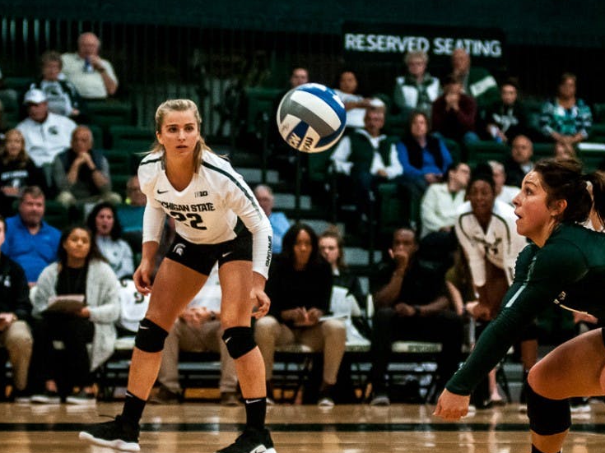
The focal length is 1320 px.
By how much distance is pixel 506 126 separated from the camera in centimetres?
1445

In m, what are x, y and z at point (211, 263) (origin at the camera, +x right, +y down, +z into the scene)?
(-0.44, 0.18, 6.42)

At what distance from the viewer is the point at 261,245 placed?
20.7 feet

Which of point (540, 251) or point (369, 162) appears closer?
point (540, 251)

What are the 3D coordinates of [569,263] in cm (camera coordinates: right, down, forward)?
(88, 12, 438)

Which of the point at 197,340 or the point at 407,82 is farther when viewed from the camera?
the point at 407,82

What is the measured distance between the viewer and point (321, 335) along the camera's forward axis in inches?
416

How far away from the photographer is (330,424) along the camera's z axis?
836 cm

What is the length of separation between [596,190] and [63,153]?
8.00m

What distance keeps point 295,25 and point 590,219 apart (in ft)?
34.6

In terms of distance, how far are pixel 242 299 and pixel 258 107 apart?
25.0 ft

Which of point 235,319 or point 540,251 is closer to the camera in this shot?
point 540,251

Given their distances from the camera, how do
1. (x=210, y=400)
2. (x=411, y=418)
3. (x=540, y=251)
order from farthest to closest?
(x=210, y=400)
(x=411, y=418)
(x=540, y=251)

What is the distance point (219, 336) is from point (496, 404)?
2.22 m

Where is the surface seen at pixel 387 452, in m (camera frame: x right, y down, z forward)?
(0.42, 1.13, 6.62)

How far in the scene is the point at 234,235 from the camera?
6388mm

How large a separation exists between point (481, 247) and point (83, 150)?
13.9 ft

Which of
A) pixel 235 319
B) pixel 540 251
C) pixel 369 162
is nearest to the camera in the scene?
pixel 540 251

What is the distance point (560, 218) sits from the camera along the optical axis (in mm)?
4678

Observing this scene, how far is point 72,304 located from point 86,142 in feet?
7.29

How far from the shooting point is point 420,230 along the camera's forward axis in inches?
487

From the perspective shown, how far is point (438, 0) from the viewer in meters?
16.1

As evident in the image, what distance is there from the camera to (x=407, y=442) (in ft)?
23.6
